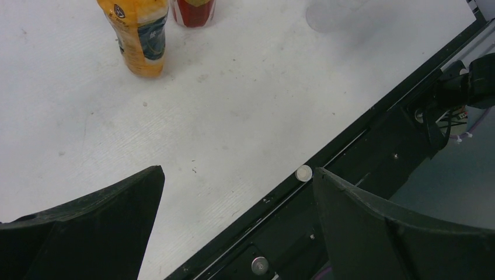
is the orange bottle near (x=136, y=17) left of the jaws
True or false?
True.

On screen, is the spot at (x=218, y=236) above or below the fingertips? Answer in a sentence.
In the picture, the spot at (x=218, y=236) is below the fingertips.

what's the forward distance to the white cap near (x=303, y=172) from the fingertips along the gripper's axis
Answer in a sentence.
The remaining forward travel before the fingers are even with the white cap near (x=303, y=172) is 16.9 cm.

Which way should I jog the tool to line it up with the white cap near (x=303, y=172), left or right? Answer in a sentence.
Compared with the jaws, the white cap near (x=303, y=172) is off to the right.

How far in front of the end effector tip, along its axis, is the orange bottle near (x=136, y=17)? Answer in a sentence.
Along where the gripper points, the separation between its tips and the orange bottle near (x=136, y=17) is 15.8 cm.

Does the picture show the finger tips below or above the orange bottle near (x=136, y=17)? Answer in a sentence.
The finger tips appear below the orange bottle near (x=136, y=17) in the picture.

